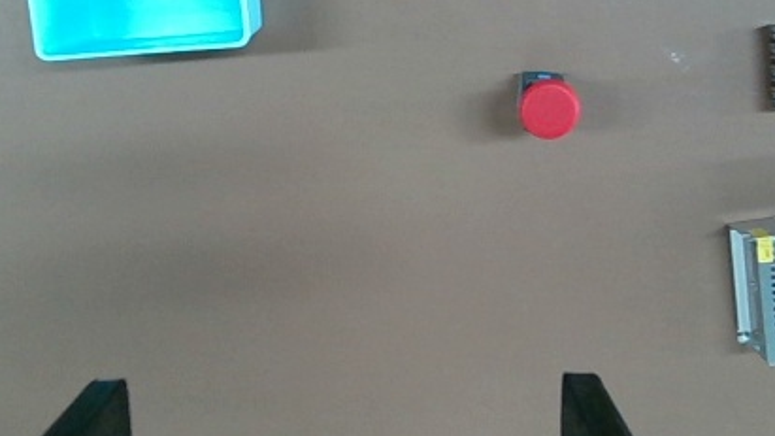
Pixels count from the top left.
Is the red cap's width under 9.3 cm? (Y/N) Y
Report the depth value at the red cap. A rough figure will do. Around 47 cm
